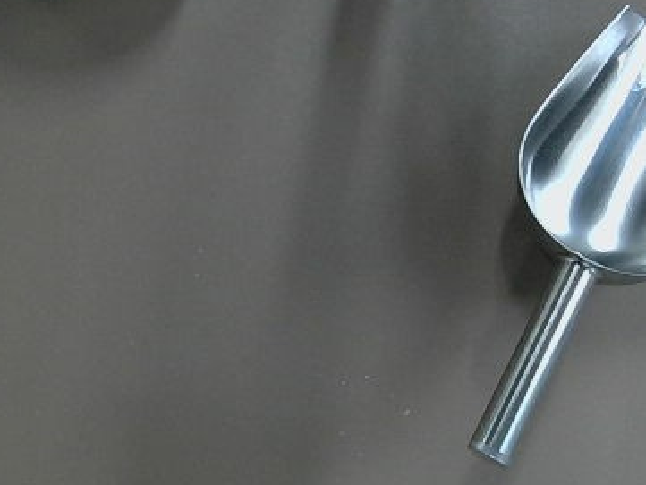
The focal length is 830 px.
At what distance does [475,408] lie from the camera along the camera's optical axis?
0.383 meters

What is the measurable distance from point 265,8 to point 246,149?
7.5 centimetres

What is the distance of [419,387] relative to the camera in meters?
0.388

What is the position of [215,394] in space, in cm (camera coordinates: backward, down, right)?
(-39.4, 7.2, -5.0)

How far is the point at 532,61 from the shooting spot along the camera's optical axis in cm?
41.7

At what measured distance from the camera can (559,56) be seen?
1.366 feet

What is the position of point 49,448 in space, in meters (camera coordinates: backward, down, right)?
(-0.395, 0.096, -0.127)

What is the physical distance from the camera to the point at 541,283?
39.3 cm

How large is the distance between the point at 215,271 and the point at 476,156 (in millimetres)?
140

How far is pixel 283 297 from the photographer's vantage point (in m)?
0.401

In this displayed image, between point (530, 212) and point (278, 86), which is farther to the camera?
point (278, 86)

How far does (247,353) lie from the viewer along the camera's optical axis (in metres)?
0.397

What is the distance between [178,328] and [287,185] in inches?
3.42

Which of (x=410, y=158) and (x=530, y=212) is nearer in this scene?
(x=530, y=212)

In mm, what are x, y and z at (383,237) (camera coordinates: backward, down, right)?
(-404, -3, 30)

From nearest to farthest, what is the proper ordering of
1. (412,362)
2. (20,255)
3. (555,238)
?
(555,238) < (412,362) < (20,255)

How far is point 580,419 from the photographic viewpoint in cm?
37.8

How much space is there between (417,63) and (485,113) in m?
0.043

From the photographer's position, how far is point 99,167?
0.422 m

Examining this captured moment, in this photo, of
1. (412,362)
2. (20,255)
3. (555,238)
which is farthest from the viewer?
(20,255)

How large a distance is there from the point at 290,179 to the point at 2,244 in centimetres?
14.1

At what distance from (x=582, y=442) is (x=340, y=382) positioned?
0.387 feet
